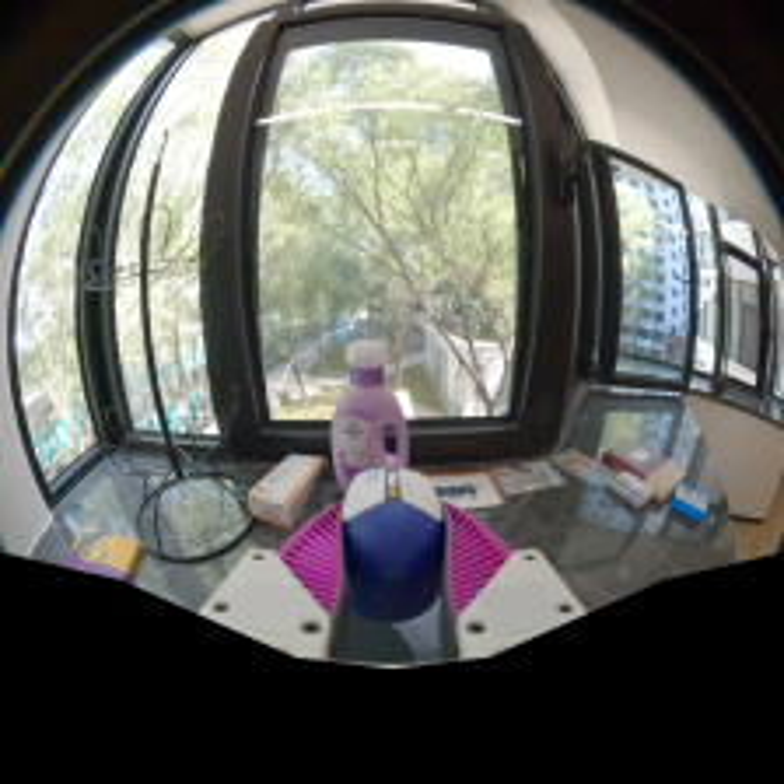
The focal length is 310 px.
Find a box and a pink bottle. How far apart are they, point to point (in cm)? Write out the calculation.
Box: pixel (288, 488), depth ≈ 46.4 cm
Pink bottle: pixel (369, 407), depth ≈ 46.2 cm
Offset across the image ≈ 19.0 cm
Depth offset = 46.4 − 46.2 = 0.2 cm
Distance = √(offset across the image² + depth offset²) = √(19.0² + 0.2²) = 19.0 cm
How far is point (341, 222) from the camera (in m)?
0.521
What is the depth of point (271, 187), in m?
0.480
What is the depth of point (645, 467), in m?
0.485
